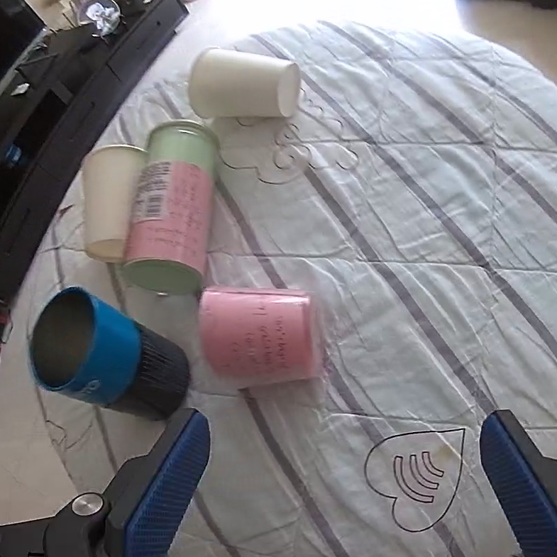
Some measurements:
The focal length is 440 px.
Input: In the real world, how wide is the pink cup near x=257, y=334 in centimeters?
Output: about 7.1 centimetres
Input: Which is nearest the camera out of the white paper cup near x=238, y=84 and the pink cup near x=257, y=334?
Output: the pink cup
